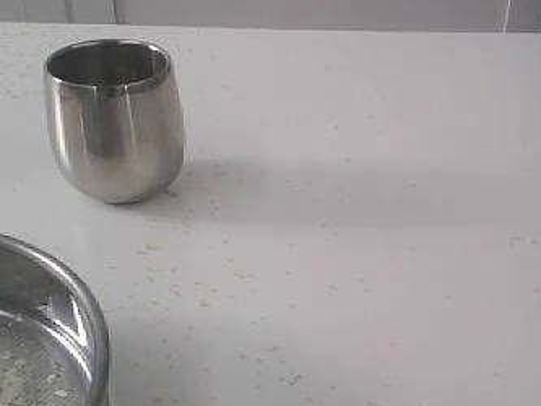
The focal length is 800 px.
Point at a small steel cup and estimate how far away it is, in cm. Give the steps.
Pixel: (114, 101)
Edge pixels: (106, 39), (124, 202)
Size in pixels = √((124 - 106)² + (202 - 39)²) = 164 px
True size ≈ 9.6 cm
Distance from the camera = focal length · true size / size in pixels = 800 · 9.6 / 164 = 46.8 cm
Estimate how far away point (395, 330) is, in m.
0.389
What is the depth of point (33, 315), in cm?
37.3
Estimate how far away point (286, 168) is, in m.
0.513
